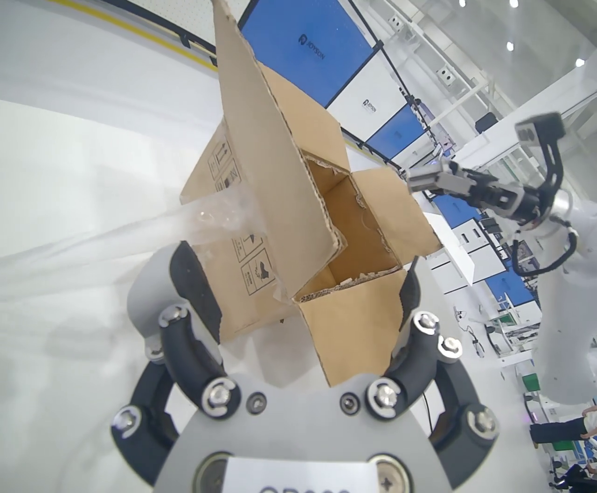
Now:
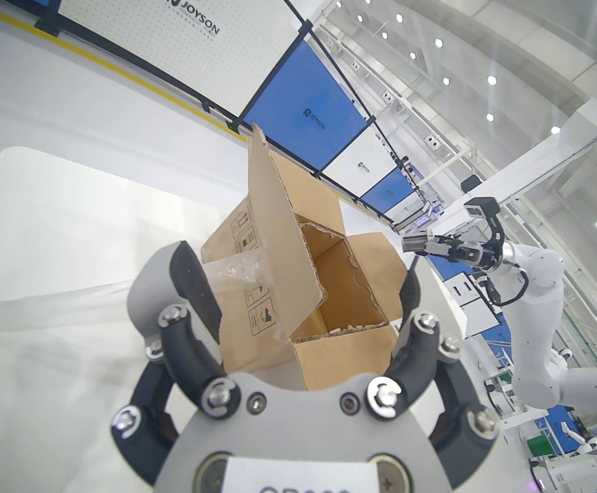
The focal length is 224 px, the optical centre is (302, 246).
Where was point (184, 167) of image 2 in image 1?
[168, 114]
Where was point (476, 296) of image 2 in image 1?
[485, 242]
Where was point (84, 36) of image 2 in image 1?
out of view
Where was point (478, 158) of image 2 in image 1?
[495, 94]
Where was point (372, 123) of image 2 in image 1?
[379, 50]
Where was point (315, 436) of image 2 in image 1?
on the gripper
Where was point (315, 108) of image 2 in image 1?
[313, 33]
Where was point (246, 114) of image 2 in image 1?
hidden
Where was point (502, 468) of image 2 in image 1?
[498, 402]
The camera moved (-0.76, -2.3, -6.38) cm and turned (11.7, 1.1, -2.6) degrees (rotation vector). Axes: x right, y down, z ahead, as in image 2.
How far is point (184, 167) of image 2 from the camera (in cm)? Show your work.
Match in image 1: (168, 114)
Lens distortion: too large to triangulate
Depth by eye: about 148.0 cm
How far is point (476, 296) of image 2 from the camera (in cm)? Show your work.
Match in image 1: (485, 242)
Lens distortion: too large to triangulate
Depth by eye: about 247.4 cm
